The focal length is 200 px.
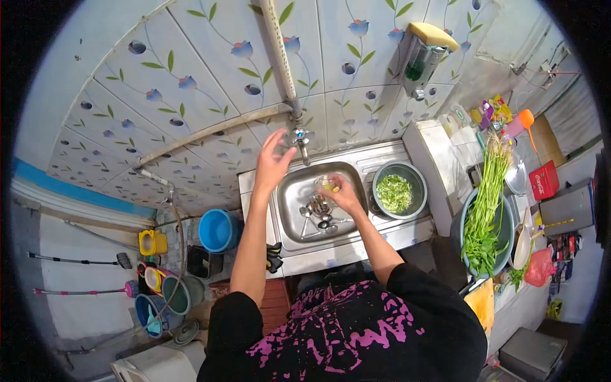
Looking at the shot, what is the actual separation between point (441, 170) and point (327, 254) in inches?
22.33

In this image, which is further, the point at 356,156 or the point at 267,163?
the point at 356,156

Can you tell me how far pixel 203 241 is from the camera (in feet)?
4.098

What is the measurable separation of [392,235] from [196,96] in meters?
0.835

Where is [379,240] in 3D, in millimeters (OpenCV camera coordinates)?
(172, 105, 462)

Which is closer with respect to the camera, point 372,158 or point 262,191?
point 262,191

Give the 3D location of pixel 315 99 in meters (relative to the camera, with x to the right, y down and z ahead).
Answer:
(0.013, -0.282, 0.510)

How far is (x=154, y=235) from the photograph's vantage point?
4.509ft

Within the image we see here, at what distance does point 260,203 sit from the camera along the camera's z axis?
0.421 meters

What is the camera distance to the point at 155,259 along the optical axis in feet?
5.109

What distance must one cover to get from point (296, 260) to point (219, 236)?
76.0 centimetres

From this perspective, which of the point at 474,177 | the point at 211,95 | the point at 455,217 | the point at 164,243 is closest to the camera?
the point at 211,95

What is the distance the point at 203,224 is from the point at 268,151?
1.104 meters

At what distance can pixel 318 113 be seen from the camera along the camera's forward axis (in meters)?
0.580

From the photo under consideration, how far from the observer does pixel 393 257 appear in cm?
42.3

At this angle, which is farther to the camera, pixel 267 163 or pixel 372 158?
pixel 372 158

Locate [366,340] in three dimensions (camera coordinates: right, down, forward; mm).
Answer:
(74, 190, 203)

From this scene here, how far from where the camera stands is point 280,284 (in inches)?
32.46

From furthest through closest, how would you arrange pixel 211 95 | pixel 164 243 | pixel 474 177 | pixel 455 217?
pixel 164 243
pixel 474 177
pixel 455 217
pixel 211 95

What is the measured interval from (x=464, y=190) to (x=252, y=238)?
778mm

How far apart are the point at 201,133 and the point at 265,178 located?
11.62 inches

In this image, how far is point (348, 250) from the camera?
0.765 metres

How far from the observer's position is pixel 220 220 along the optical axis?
126.3 centimetres
